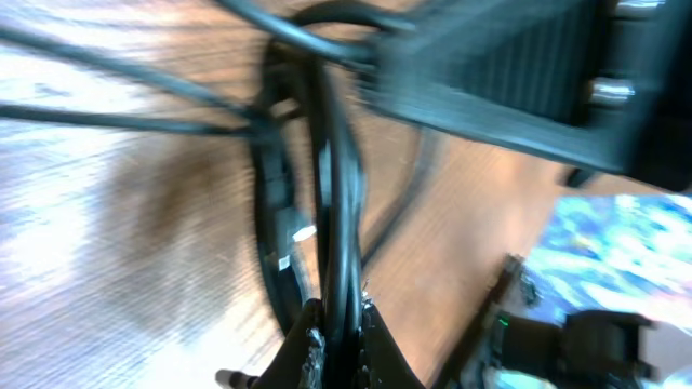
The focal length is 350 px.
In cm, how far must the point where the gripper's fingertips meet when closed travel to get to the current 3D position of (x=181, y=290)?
12.2

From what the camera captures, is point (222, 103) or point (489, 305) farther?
point (489, 305)

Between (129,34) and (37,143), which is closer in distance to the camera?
(37,143)

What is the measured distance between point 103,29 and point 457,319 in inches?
16.24

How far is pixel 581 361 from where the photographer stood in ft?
1.080

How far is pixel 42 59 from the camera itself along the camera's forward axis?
0.465ft

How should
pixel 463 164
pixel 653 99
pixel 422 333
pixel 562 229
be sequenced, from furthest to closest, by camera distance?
1. pixel 562 229
2. pixel 463 164
3. pixel 422 333
4. pixel 653 99

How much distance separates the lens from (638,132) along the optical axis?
0.099 m

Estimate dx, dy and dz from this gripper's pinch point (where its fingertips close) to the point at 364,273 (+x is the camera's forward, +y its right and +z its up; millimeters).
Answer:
(194, 16, -31)

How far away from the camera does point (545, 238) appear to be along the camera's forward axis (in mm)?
938

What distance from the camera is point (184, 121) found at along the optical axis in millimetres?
183

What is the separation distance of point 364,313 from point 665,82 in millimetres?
100

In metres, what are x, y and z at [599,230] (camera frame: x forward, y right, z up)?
(0.846, 0.614, -0.086)

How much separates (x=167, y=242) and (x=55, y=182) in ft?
0.173

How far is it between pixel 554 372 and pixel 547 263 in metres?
0.703

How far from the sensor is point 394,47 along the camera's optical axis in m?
0.080

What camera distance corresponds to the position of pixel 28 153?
0.454 feet

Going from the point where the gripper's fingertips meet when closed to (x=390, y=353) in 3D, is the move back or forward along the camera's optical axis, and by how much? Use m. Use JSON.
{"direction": "back", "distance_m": 0.030}

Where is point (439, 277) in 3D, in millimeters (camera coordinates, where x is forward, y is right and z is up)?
(379, 100, -89)

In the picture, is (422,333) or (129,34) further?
(422,333)

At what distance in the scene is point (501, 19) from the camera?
0.085 metres

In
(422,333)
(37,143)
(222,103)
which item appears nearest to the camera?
(37,143)

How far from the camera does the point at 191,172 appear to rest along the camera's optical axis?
186 millimetres

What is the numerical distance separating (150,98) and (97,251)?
2.98 inches

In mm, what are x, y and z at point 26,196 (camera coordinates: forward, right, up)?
(138, -127, 0)

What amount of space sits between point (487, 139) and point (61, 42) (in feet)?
0.569

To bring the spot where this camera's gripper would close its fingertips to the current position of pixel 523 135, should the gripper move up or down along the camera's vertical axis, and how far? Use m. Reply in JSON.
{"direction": "up", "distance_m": 0.050}
